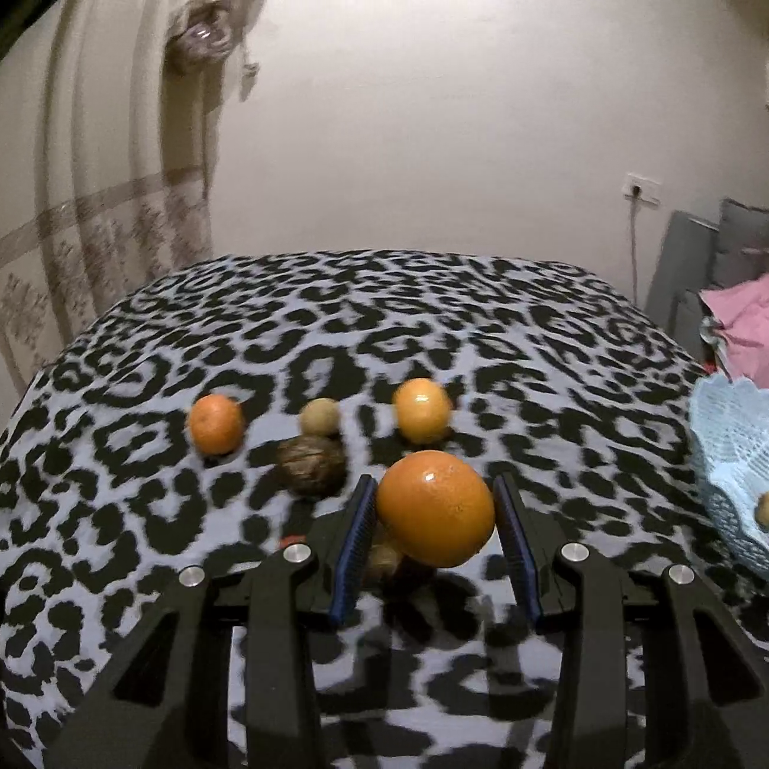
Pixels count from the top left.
If a zoomed-in crop is centered on the smaller orange at <214, 423> and I want it on the large round orange at <434, 503> instead, which way do I slide the crop, left or right? -> right
Suppose the large round orange at <434, 503> is centered in the frame; which way should the camera turn to center the smaller orange at <214, 423> instead, right or left? -> left
